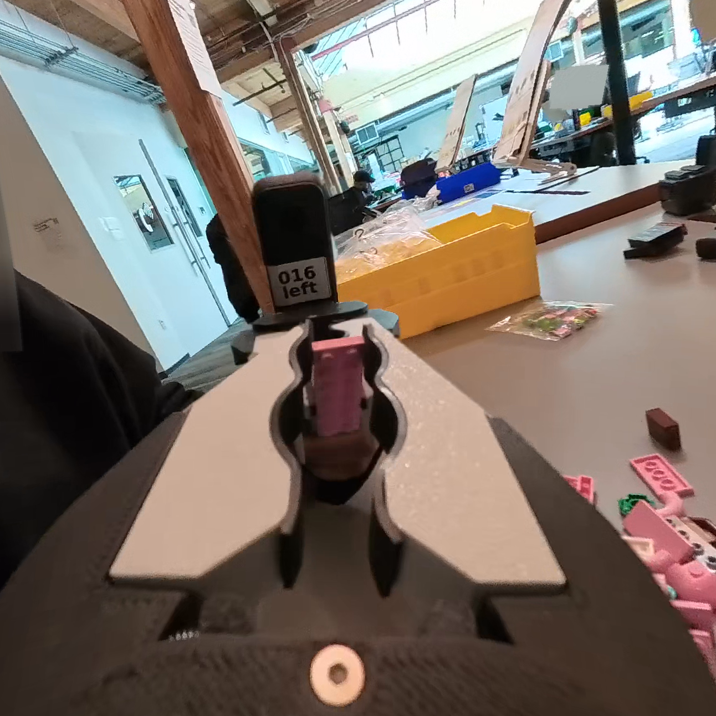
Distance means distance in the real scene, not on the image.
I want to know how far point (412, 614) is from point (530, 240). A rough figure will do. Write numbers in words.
forty-five centimetres

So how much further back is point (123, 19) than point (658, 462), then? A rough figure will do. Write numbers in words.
four hundred seven centimetres

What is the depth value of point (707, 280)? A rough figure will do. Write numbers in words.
forty-four centimetres

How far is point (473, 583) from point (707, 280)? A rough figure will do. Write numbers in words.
fifty-one centimetres

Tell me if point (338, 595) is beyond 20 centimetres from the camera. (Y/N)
Y

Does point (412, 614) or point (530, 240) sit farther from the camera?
point (530, 240)

